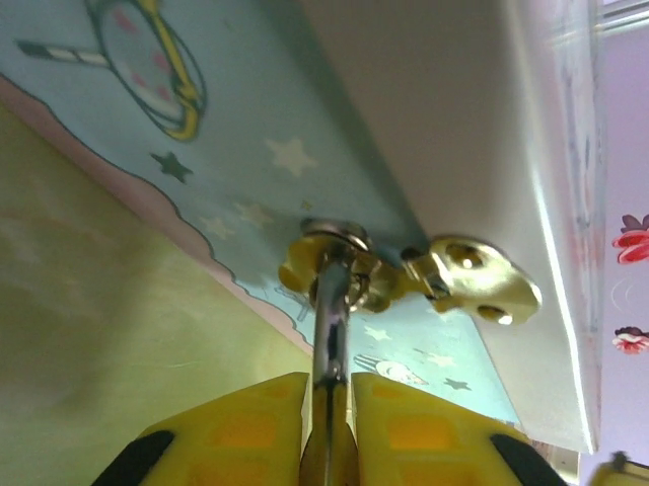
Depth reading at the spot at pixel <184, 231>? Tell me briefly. Estimated at 3.3 inches.
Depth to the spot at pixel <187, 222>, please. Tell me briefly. Its depth is about 3.2 inches.
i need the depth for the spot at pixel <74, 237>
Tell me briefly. Estimated at 2.8 inches.
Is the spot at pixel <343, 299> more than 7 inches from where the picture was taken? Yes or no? no
